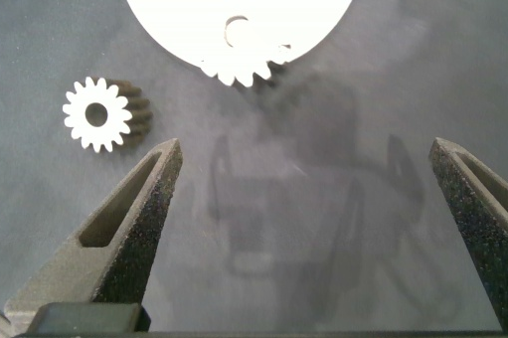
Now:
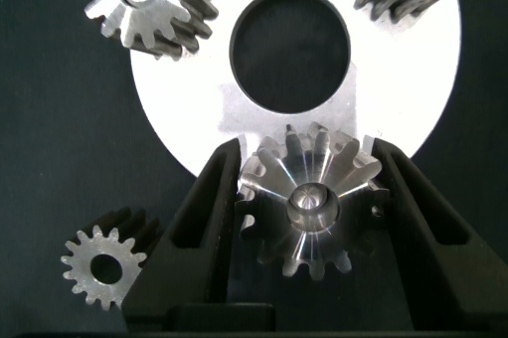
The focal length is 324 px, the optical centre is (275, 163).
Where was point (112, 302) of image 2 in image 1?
[102, 145]
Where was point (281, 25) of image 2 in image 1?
out of view
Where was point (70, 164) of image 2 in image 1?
[71, 47]
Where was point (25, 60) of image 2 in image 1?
out of view
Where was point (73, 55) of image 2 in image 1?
out of view
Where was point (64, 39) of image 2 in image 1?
out of view
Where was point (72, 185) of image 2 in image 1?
[73, 65]
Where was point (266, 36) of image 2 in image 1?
out of view
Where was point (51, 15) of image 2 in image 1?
out of view
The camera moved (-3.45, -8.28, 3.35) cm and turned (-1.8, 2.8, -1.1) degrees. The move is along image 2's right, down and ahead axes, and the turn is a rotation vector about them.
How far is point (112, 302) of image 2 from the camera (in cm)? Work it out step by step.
Same point in image 1: (102, 145)
Lens distortion: small
With the camera's turn undone = (102, 145) rotated by (1.8, -2.8, 1.1) degrees = (81, 131)
Disparity in y = 131 − 302 = -171 px
Pixels from centre = 131 − 163 = -32 px
Depth = (focal length × move down − pixels from centre × move ahead) / disparity = (324 × (-8.28) − (-32) × 3.35) / (-171) = (-2682.72 − (-107.2)) / (-171) = -2575.52 / (-171) = 15.1 cm
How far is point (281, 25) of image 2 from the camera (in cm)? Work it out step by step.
Same point in image 1: out of view, so can't triangulate
Estimated depth ≈ 13.7 cm
